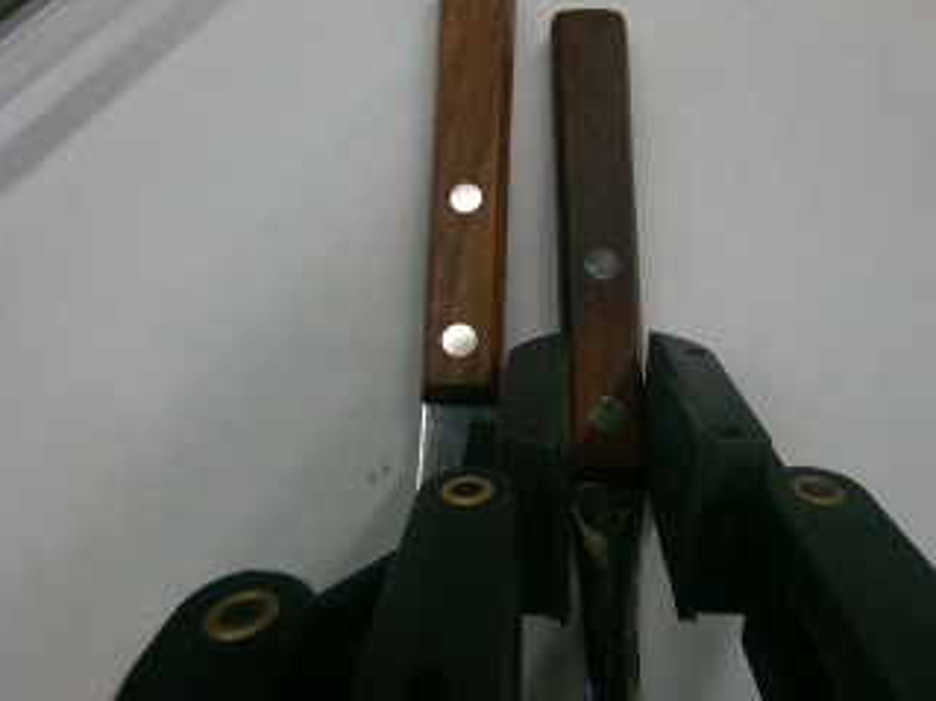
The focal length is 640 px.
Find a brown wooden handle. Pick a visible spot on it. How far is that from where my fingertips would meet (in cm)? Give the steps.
Where the fingertips would meet: at (606, 386), depth ≈ 11.2 cm
Brown wooden handle: at (465, 318), depth ≈ 10.9 cm
Forward = object depth − fingertip depth = 10.9 − 11.2 = -0.3 cm
Right of the fingertips ≈ -2.5 cm
Down from the fingertips ≈ -1.2 cm
Straight-line distance = √(forward² + right² + down²) = √((-0.3)² + (-2.5)² + (-1.2)²) = 2.8 cm
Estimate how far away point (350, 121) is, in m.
0.130
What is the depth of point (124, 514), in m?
0.102
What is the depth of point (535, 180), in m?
0.120
